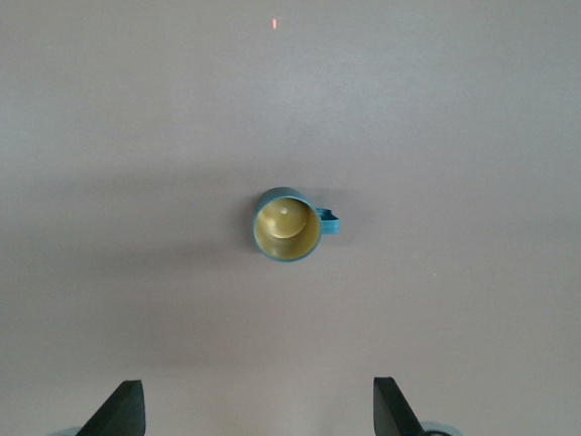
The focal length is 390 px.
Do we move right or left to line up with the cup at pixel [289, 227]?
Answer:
My answer: right.
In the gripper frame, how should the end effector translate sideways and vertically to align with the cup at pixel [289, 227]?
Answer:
Shift 2.2 cm to the right and 3.7 cm up.
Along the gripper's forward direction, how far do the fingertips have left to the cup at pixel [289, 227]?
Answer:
Roughly 39.8 cm ahead of the tips.
